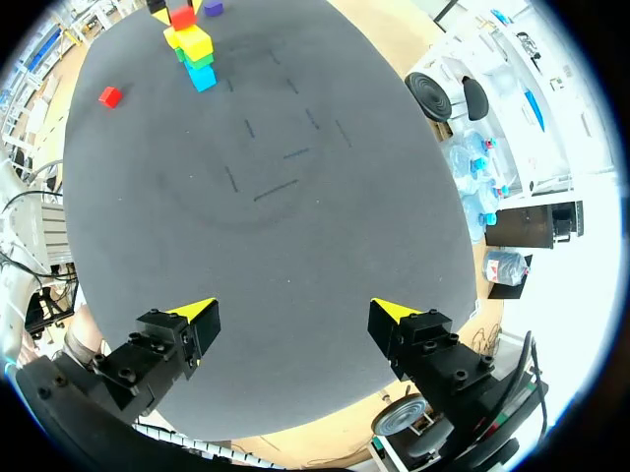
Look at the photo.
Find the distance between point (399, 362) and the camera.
0.068 m
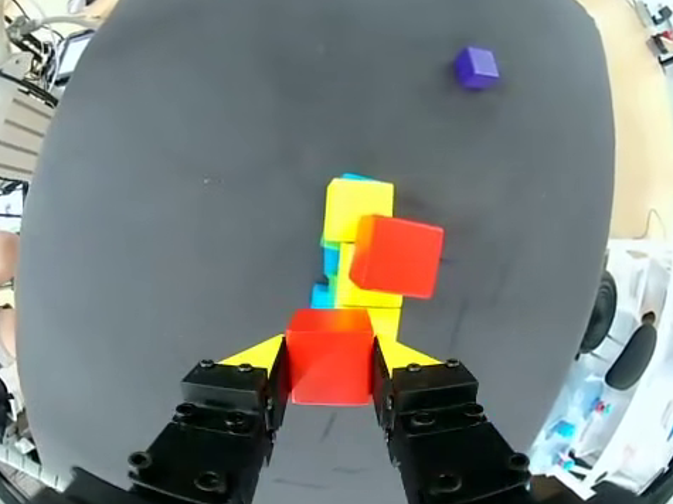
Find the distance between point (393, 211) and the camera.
0.231 m
